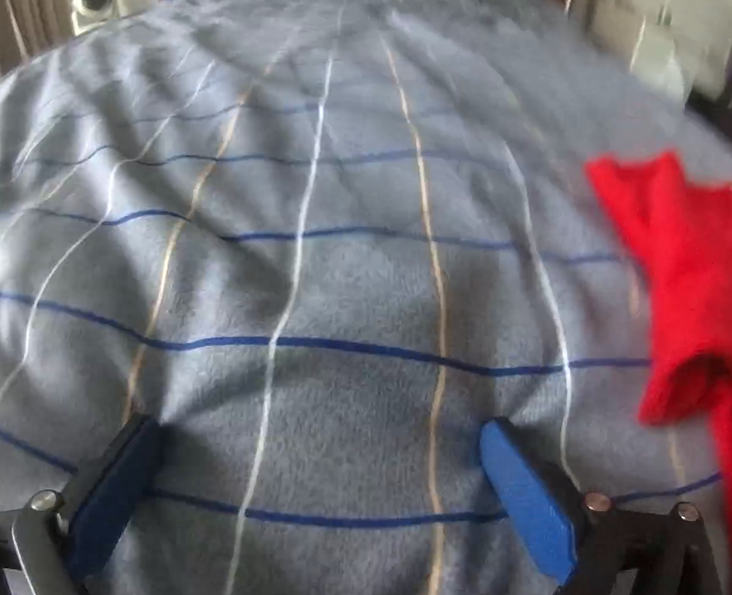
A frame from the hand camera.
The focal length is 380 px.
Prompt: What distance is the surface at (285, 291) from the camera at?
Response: approx. 0.109 metres

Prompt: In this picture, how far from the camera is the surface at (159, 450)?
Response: approx. 0.079 metres

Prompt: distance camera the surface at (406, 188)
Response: approx. 0.148 metres

